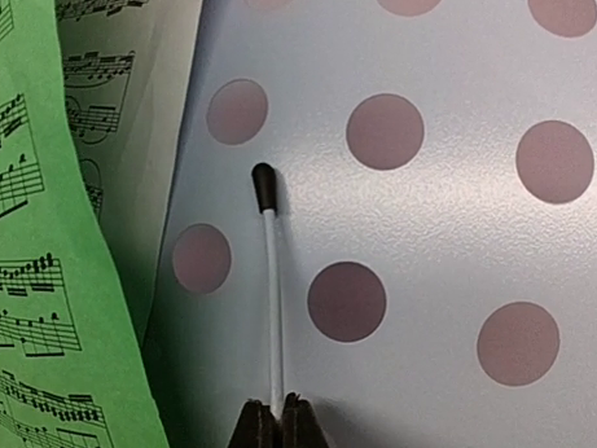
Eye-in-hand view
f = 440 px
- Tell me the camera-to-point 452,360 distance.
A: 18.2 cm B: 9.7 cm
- B: 9.7 cm
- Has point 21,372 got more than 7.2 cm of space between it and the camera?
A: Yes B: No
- A: Yes
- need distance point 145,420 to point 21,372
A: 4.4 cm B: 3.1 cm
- A: 4.4 cm
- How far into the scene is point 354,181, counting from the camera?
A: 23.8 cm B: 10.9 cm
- B: 10.9 cm
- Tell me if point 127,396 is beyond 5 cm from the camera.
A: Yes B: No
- A: Yes
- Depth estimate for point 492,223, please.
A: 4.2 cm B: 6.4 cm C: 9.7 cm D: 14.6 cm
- C: 9.7 cm
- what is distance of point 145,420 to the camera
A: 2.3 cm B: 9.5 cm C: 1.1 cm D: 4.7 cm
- B: 9.5 cm
